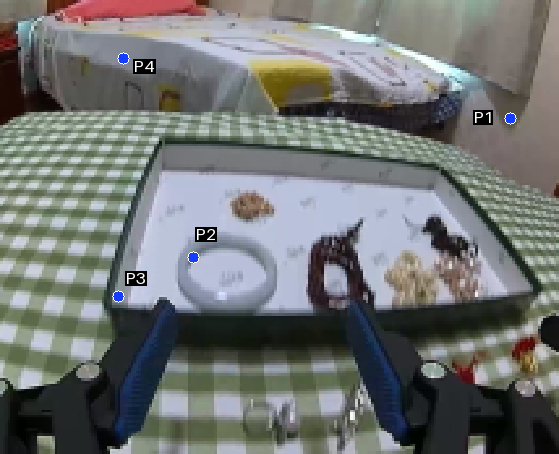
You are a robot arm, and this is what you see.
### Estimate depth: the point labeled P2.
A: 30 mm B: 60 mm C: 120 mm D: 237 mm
D

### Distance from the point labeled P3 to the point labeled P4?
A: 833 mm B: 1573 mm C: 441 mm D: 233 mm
A

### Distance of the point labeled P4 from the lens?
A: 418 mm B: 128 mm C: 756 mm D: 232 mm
C

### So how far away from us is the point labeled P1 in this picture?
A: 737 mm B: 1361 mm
B

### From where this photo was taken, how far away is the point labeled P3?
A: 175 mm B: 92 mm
A

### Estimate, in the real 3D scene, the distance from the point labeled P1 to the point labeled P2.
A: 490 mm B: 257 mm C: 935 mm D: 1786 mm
D

